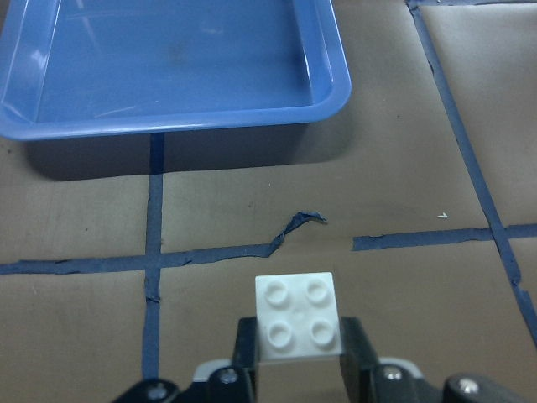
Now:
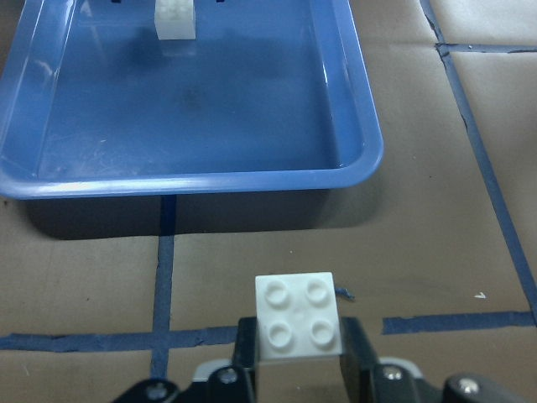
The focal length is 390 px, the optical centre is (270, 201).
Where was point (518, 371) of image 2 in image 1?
[477, 279]
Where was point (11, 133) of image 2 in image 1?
[11, 87]
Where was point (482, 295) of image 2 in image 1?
[445, 215]
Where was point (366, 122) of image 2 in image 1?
[335, 65]
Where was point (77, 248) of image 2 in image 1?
[75, 187]
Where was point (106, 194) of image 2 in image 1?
[99, 133]
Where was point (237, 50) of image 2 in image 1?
[218, 11]
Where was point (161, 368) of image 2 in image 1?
[154, 284]
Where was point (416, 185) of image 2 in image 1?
[385, 123]
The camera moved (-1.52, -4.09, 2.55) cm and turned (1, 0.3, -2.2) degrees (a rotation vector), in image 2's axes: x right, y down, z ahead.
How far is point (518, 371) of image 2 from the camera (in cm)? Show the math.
In image 1: (477, 279)
Lens distortion: small
Without the rotation = (477, 279) rotated by (-1, -0.3, 2.2) degrees = (472, 294)
Parallax in y = 294 - 371 = -77 px
Pixels from centre = 294 - 201 = 93 px
Depth = (focal length * move down - pixels from centre * move ahead) / parallax = (390 * (-4.09) - 93 * 2.55) / (-77) = (-1595.1 - 237.15) / (-77) = -1832.25 / (-77) = 23.8 cm
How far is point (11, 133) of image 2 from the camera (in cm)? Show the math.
In image 1: (11, 87)
Lens distortion: small
Without the rotation = (11, 87) rotated by (-1, -0.3, 2.2) degrees = (14, 84)
Parallax in y = 84 - 133 = -49 px
Pixels from centre = 84 - 201 = -117 px
Depth = (focal length * move down - pixels from centre * move ahead) / parallax = (390 * (-4.09) - (-117) * 2.55) / (-49) = (-1595.1 - (-298.35)) / (-49) = -1296.75 / (-49) = 26.5 cm
